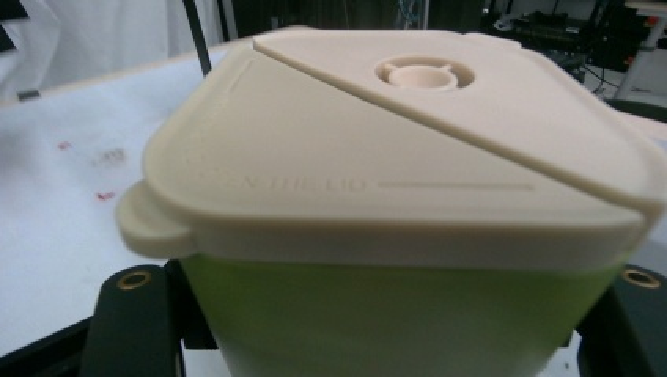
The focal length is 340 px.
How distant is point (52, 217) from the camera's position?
22.2cm

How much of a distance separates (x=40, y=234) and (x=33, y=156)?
0.108 meters

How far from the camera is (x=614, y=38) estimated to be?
201.8 centimetres

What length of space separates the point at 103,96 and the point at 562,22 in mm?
3050

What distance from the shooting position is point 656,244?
0.661ft

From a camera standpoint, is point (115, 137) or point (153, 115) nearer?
point (115, 137)

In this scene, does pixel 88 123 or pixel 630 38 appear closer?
pixel 88 123

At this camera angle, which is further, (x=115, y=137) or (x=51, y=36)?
(x=51, y=36)

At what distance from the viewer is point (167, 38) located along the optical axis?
1.455m

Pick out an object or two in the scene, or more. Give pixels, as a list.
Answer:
- beige lid (394,150)

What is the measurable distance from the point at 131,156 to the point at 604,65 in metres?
2.695

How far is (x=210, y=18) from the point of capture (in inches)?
63.98

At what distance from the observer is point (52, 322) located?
0.165m

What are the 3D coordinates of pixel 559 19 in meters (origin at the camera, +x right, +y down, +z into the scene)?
(1.663, -1.239, 2.494)

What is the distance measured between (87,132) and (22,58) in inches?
53.60

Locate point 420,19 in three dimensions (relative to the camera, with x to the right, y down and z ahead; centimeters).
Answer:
(55.9, -107.3, 216.9)

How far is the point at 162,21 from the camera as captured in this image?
55.96 inches

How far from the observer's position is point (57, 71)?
131.8 centimetres
